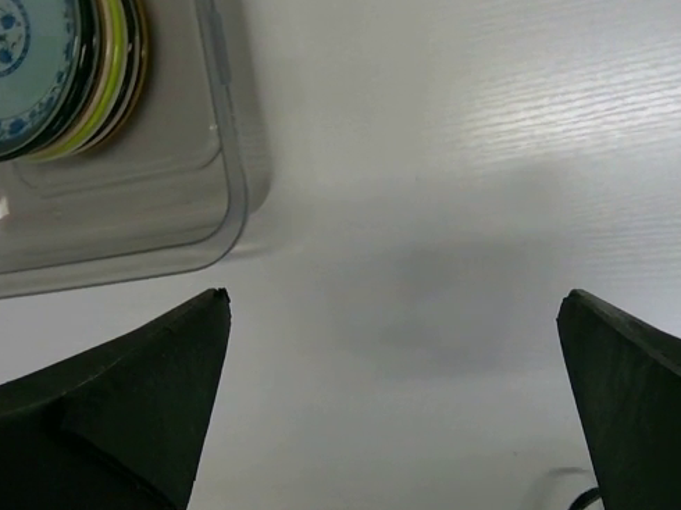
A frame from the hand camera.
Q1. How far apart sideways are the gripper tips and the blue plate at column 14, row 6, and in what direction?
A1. Close to 0.230 metres to the left.

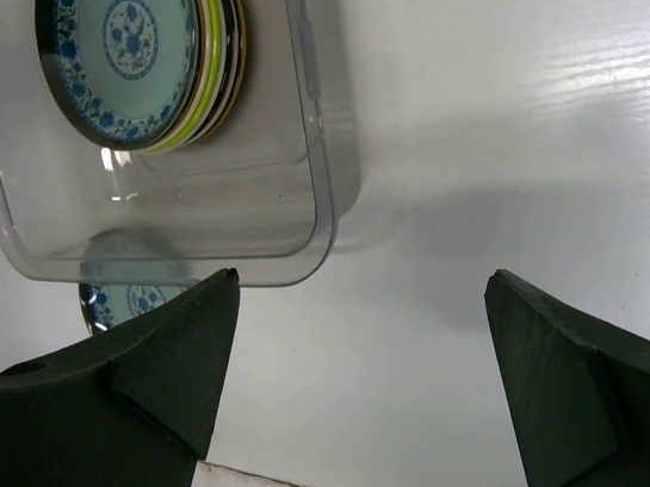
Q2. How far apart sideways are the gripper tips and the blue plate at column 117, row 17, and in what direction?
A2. Close to 0.162 metres to the left.

